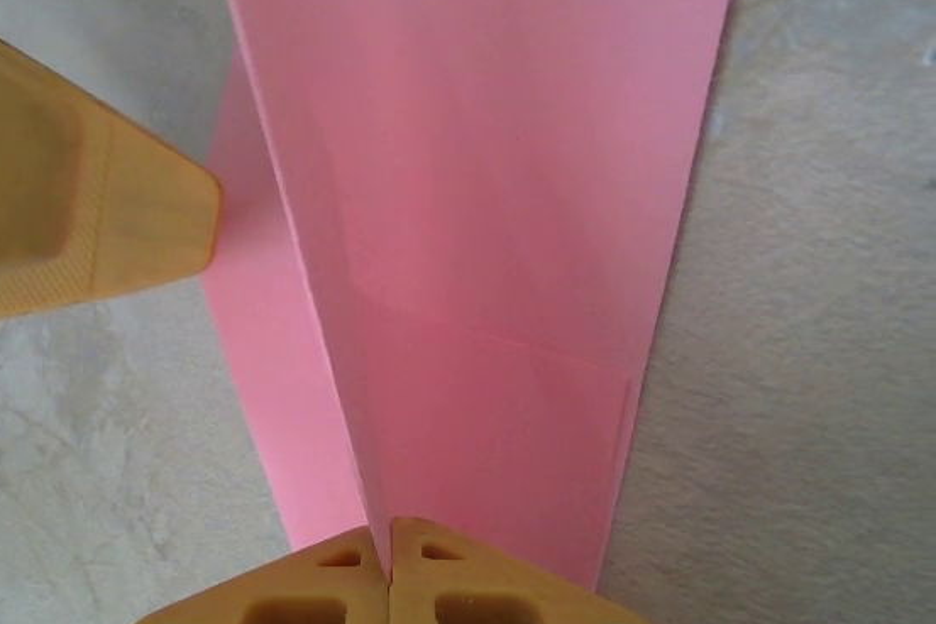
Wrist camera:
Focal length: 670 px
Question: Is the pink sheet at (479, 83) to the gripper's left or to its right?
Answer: Right

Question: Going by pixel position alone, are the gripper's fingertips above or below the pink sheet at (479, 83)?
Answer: Below

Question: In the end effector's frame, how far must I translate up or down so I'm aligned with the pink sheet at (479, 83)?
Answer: Up: 6 cm

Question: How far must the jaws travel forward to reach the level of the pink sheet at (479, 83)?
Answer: About 4 cm

